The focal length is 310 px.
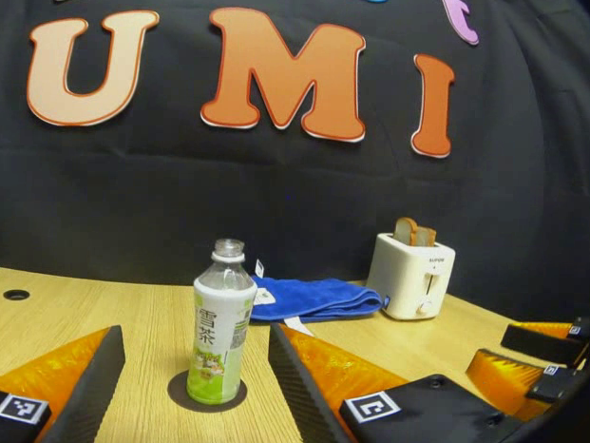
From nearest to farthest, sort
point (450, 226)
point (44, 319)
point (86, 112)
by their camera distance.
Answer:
point (44, 319), point (86, 112), point (450, 226)

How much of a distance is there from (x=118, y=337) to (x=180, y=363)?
0.763 feet

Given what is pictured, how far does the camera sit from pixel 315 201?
0.621 m

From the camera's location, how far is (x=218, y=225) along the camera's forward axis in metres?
0.567

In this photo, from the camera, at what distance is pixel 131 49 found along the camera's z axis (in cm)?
44.0

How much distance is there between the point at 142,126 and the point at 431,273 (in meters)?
0.601

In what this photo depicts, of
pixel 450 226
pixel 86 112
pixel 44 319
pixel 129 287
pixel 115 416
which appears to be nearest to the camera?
pixel 115 416

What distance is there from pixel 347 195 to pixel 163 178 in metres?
0.376

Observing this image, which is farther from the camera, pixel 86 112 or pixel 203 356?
pixel 86 112

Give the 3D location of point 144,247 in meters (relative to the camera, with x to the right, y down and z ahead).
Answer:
(-0.284, 0.061, 0.530)

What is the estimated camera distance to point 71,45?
39.6 cm

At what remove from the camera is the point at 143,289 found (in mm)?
522

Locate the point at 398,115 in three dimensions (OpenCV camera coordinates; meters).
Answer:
(0.257, -0.260, 0.640)

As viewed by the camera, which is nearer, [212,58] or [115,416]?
[115,416]

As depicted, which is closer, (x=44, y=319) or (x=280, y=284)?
(x=44, y=319)

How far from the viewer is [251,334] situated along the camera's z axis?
42.1cm

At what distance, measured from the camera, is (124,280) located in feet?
1.753

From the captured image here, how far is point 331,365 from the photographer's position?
11.6 centimetres

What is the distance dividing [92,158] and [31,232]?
22.7 cm

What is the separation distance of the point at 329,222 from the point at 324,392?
55.9 centimetres

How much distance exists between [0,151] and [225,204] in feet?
1.621

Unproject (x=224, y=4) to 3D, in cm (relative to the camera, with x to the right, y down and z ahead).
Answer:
(-10.2, -52.3, 48.2)

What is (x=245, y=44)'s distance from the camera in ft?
1.648
